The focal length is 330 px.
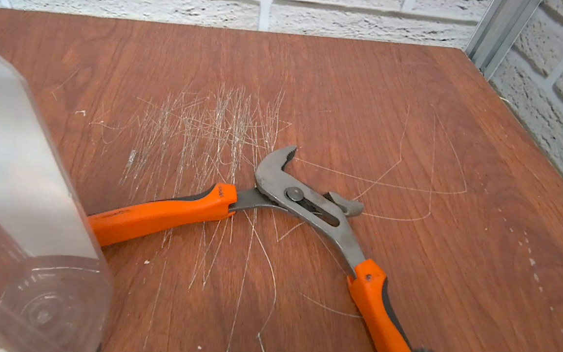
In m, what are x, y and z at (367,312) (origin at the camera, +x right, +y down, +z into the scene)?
(0.044, 0.067, 0.175)

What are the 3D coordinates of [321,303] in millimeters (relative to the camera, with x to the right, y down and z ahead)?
(21, 67, 185)

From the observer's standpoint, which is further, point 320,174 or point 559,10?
point 559,10

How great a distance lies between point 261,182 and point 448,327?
13.3 centimetres

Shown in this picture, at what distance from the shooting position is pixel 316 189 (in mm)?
241

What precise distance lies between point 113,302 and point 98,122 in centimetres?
14.1

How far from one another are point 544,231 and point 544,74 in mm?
191

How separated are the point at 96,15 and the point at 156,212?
319 mm

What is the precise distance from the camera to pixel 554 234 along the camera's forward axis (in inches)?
10.14

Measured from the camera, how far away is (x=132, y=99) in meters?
0.269

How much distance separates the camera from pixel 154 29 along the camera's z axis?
348 mm

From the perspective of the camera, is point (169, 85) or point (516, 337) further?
point (169, 85)

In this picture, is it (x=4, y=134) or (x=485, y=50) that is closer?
(x=4, y=134)

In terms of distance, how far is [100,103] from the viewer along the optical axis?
26.0 centimetres

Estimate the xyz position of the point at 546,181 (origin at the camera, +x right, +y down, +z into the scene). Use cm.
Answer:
(22.0, 0.5, 29.7)

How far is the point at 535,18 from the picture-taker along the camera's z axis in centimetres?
38.1

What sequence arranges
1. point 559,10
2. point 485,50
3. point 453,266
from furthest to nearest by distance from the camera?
point 485,50 → point 559,10 → point 453,266

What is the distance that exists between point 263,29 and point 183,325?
35.6 cm

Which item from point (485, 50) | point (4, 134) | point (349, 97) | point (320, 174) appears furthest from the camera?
point (485, 50)

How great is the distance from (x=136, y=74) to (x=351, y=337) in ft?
0.871

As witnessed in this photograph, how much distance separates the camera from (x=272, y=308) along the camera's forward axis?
0.178 m

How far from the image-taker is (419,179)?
0.270m

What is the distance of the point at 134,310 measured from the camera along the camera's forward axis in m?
0.163
